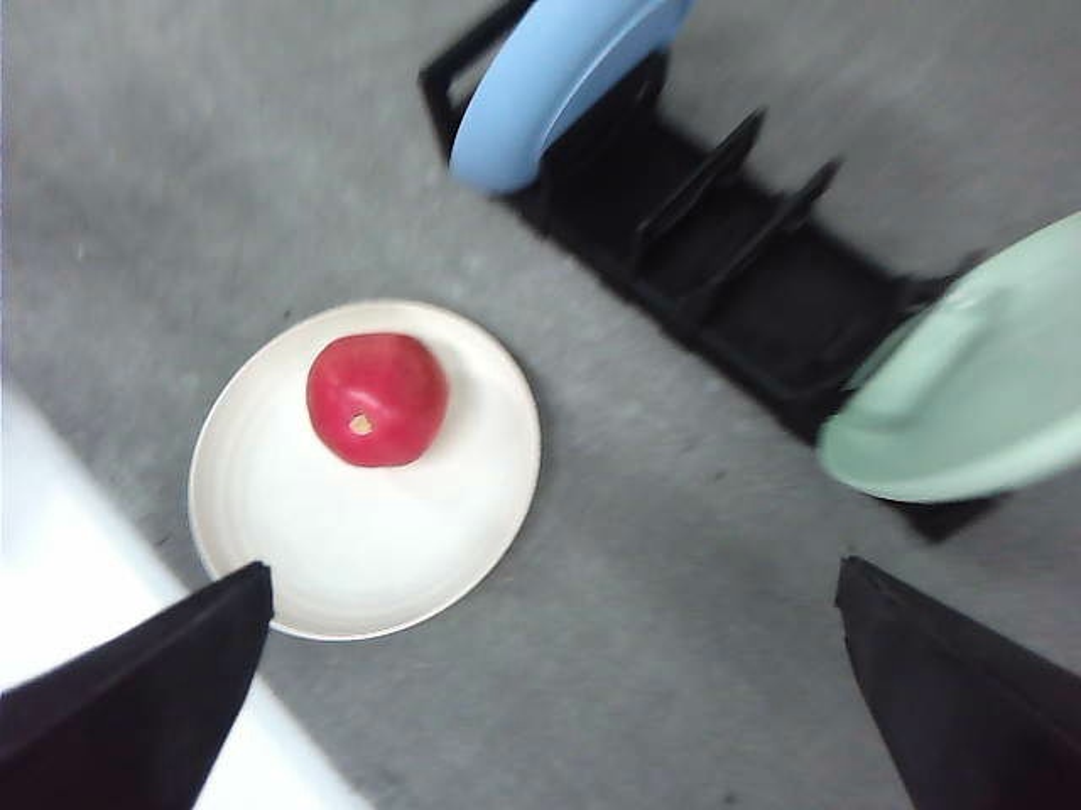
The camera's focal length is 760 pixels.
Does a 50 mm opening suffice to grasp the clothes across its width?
Not visible.

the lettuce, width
Not found.

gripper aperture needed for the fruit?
~74 mm.

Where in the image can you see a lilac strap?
No lilac strap visible.

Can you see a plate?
Yes.

